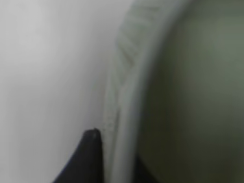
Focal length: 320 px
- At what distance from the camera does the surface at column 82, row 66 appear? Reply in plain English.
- Close to 23.1 cm.
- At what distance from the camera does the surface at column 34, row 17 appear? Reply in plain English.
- Close to 21.6 cm.
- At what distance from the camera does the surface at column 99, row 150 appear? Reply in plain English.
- Close to 10.6 cm.
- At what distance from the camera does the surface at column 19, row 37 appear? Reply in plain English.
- Close to 21.8 cm.
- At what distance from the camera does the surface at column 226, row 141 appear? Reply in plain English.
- Close to 19.9 cm.
